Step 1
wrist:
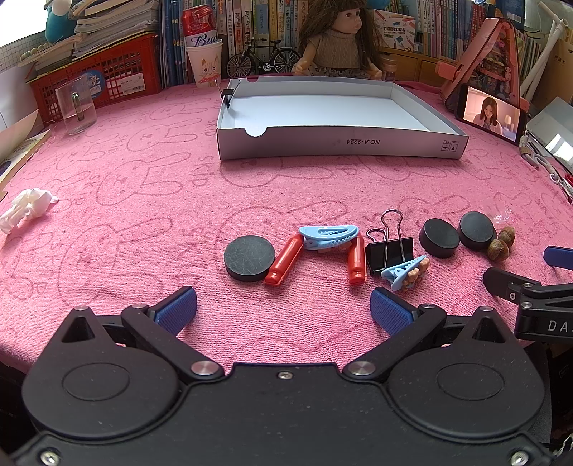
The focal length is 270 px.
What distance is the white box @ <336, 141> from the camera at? approximately 25.9 centimetres
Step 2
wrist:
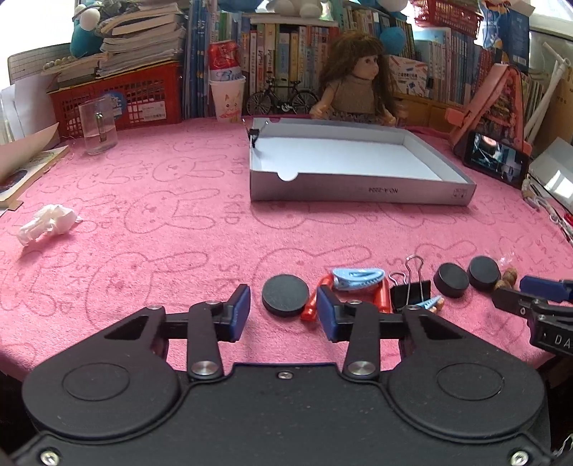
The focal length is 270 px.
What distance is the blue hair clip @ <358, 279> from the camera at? approximately 18.6 centimetres
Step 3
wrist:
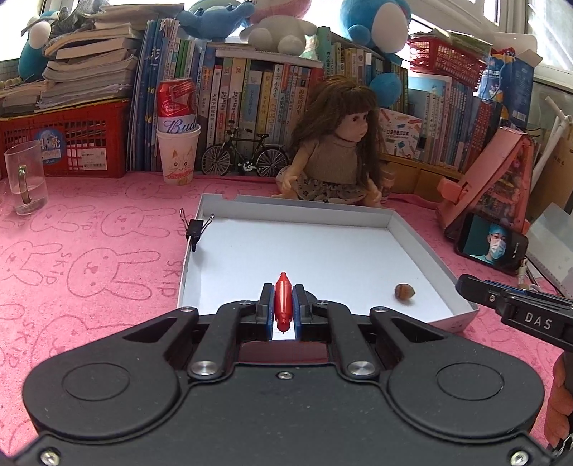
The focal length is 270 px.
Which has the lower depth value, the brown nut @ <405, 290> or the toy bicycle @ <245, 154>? the brown nut
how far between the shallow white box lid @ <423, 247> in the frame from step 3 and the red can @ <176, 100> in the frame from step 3 approximately 42.5 centimetres
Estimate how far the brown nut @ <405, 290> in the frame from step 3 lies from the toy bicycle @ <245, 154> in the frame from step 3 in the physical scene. approximately 38.3 centimetres
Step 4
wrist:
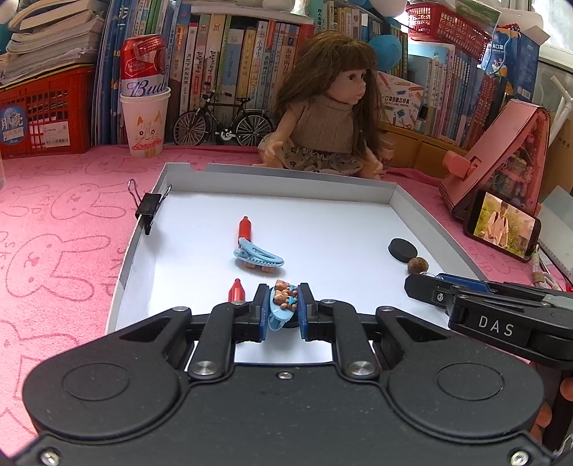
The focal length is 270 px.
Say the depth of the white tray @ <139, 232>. approximately 17.7 centimetres
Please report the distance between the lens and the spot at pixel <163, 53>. approximately 28.5 centimetres
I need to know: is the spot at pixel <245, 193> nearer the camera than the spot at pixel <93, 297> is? no
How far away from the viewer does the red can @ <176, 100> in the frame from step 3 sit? approximately 35.5 centimetres
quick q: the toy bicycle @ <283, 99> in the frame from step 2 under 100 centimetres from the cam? yes
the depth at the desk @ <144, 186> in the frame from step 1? approximately 23.5 centimetres
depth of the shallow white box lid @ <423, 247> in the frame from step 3 approximately 33.9 centimetres
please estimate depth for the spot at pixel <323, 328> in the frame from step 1 approximately 14.3 centimetres
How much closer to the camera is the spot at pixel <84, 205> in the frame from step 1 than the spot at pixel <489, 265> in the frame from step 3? 15.9 centimetres
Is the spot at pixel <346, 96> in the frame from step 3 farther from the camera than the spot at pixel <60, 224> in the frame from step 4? yes
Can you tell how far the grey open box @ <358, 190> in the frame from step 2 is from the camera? approximately 28.4 centimetres
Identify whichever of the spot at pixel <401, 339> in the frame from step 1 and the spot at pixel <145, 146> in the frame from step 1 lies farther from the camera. the spot at pixel <145, 146> in the frame from step 1
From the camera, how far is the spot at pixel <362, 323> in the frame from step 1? approximately 14.5 centimetres
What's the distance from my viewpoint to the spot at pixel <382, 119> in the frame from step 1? approximately 35.5 centimetres
